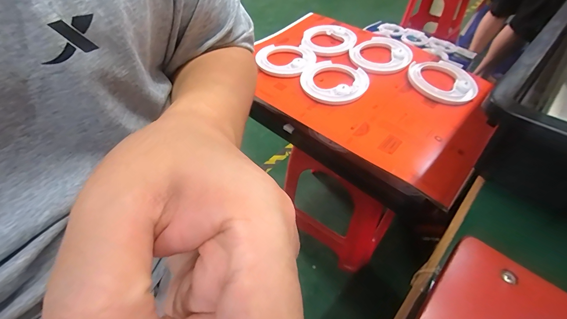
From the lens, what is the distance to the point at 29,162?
0.20m

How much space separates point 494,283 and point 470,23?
2.15 m

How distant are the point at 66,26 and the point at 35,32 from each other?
0.58 inches

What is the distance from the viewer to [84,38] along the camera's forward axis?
0.17 m

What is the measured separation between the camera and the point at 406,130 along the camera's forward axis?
1.566 feet

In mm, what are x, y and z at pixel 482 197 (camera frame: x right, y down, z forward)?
(189, 36, 262)

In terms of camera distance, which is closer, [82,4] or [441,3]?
[82,4]

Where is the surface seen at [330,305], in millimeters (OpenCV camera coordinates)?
(135, 419, 790)

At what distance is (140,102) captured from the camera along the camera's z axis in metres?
0.22

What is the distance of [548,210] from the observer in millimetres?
222

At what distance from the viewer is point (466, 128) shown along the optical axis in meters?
0.48

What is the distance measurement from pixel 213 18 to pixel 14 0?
0.14 metres

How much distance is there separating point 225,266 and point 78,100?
17.4cm

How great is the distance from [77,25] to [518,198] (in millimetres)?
345

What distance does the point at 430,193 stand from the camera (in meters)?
0.40

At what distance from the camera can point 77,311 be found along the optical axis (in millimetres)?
65

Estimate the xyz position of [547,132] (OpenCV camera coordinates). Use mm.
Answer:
(171, -17, 179)

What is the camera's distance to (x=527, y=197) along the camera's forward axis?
0.744ft

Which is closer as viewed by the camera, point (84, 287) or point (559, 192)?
point (84, 287)

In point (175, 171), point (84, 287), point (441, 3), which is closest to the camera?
point (84, 287)

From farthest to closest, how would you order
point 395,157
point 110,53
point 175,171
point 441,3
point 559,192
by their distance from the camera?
point 441,3, point 395,157, point 559,192, point 110,53, point 175,171

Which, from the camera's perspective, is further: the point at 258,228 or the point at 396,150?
the point at 396,150

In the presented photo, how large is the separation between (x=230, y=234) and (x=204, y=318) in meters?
0.03
